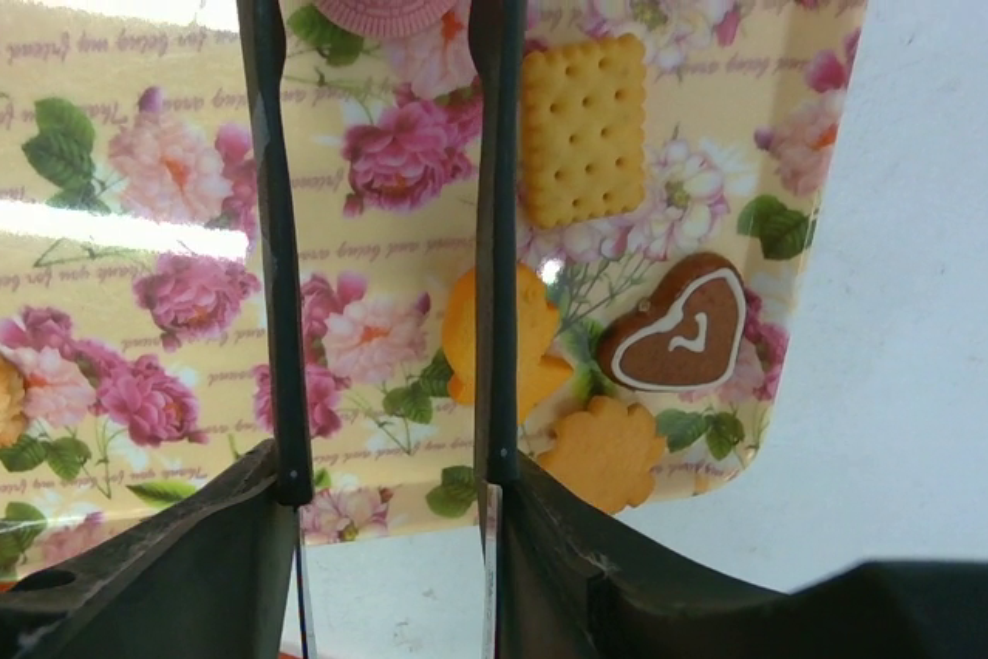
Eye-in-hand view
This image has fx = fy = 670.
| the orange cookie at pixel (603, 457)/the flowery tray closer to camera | flowery tray |
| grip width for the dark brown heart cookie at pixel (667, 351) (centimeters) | 4.6 |
